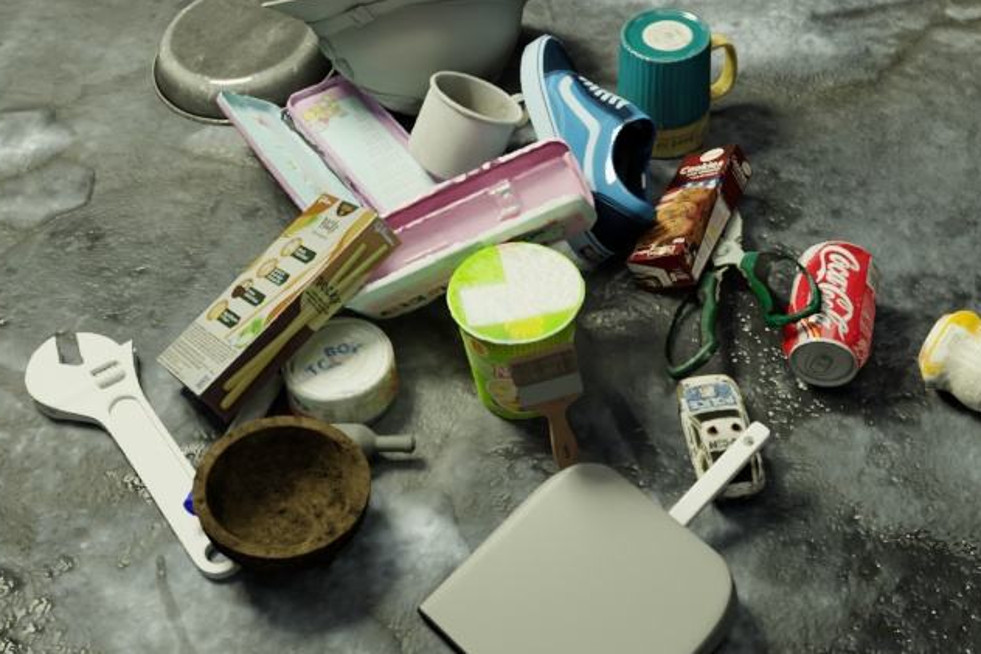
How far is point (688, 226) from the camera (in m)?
1.156
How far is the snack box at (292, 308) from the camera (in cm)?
108.3
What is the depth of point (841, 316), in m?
1.053
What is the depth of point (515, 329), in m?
1.005
